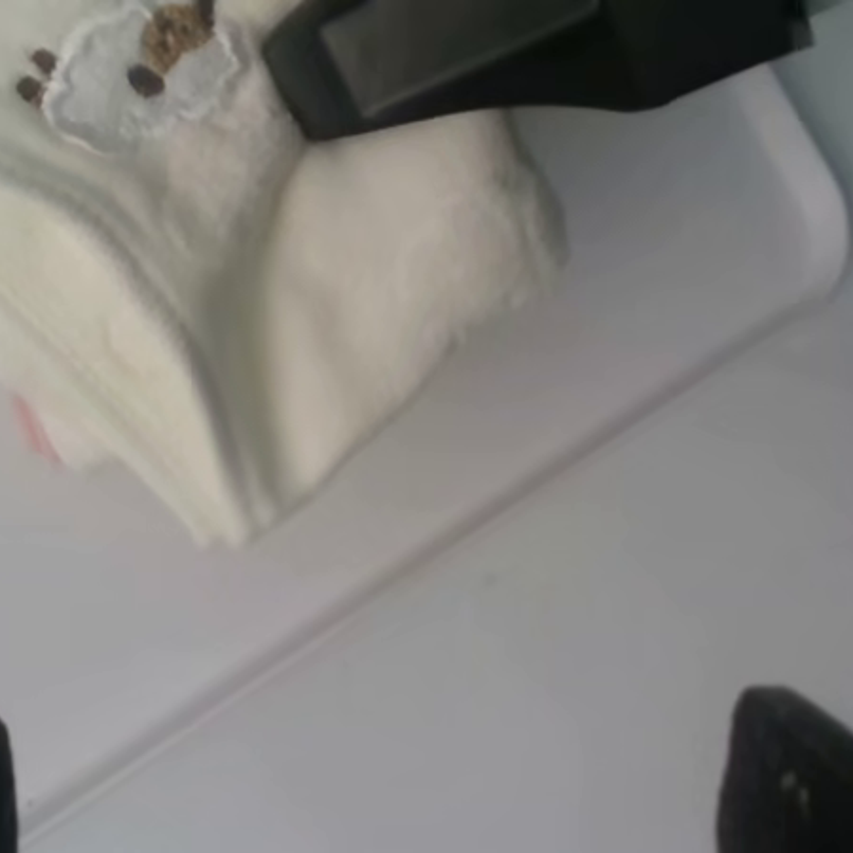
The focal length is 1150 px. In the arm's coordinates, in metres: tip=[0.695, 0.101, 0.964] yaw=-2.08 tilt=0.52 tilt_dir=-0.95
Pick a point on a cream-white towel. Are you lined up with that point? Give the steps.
Cream-white towel: pixel (198, 285)
Going straight down, the gripper lands at: (154, 610)
Gap right in the image ≈ 0.003 m
Gap up in the image ≈ 0.082 m
Image right, in the arm's axes = (cos(yaw), sin(yaw)) = (cos(-2.08), sin(-2.08)) = (-0.487, -0.873)
Image up, in the arm's axes = (-sin(yaw), cos(yaw)) = (0.873, -0.487)
Move = gap right · image right + gap up · image up = 0.003 · (-0.487, -0.873) + 0.082 · (0.873, -0.487) = (0.070, -0.043) m
Target = tip + move = (0.695, 0.101) + (0.070, -0.043) = (0.765, 0.058) m
Distance to move = √(0.070² + (-0.043)²) = 0.082 m
Lined up (within 0.02 m)? 0.082 ≥ 0.02, so no
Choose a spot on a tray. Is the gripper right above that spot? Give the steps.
Tray: pixel (654, 340)
Going straight down, the gripper lands at: (154, 610)
Gap right in the image ≈ 0.161 m
Gap up in the image ≈ 0.085 m
Image right, in the arm's axes = (cos(yaw), sin(yaw)) = (cos(-2.08), sin(-2.08)) = (-0.487, -0.873)
Image up, in the arm's axes = (-sin(yaw), cos(yaw)) = (0.873, -0.487)
Move = gap right · image right + gap up · image up = 0.161 · (-0.487, -0.873) + 0.085 · (0.873, -0.487) = (-0.004, -0.182) m
Target = tip + move = (0.695, 0.101) + (-0.004, -0.182) = (0.691, -0.081) m
Distance to move = √((-0.004)² + (-0.182)²) = 0.182 m
Lined up (within 0.02 m)? 0.182 ≥ 0.02, so no
